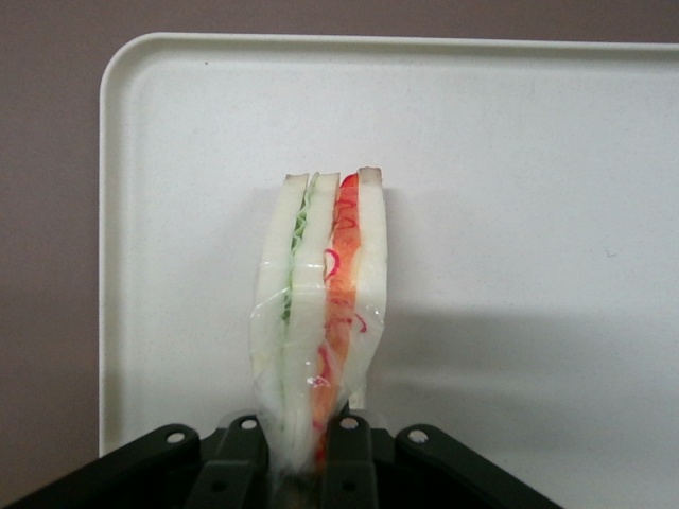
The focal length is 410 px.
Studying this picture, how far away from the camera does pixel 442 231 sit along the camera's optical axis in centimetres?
22.5

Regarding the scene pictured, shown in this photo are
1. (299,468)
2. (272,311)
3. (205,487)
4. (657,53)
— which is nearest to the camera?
(205,487)

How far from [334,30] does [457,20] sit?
0.067 m

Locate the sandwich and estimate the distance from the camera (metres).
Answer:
(318, 309), 0.132 metres

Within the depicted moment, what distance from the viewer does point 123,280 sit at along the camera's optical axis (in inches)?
9.18

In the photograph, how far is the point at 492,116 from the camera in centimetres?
22.1

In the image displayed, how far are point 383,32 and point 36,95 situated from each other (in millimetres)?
200

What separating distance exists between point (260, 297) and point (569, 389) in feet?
0.615

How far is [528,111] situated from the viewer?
220mm

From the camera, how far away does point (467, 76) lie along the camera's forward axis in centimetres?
22.0

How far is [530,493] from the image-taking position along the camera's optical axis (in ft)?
0.292

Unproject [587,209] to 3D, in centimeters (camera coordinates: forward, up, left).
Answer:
(22.2, 2.7, -13.3)

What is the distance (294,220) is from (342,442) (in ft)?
0.268

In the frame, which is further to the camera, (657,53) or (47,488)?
(657,53)

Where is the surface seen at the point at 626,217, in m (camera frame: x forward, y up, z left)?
(0.221, 0.023, -0.154)

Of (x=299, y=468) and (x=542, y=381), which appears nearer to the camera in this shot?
(x=299, y=468)

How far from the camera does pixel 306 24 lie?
225 mm

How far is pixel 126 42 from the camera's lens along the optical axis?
0.755ft
